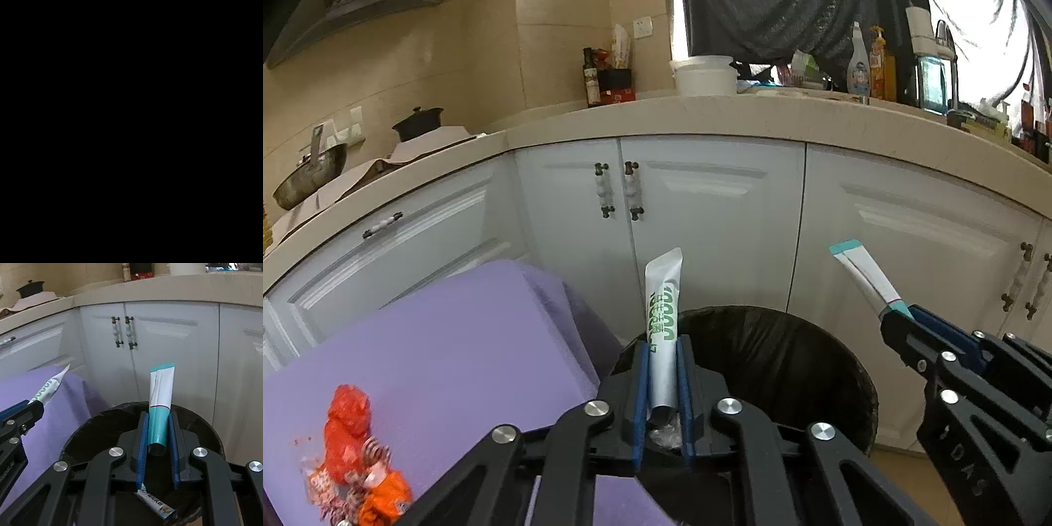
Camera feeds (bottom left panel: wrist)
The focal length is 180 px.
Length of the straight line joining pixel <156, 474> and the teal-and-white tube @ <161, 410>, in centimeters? 29.2
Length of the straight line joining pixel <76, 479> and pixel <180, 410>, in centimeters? 29.4
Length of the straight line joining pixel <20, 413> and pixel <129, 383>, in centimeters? 63.2
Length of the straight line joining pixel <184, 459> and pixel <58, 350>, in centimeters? 91.0
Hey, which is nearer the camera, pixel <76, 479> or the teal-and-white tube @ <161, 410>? pixel <76, 479>
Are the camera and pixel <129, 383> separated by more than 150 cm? No
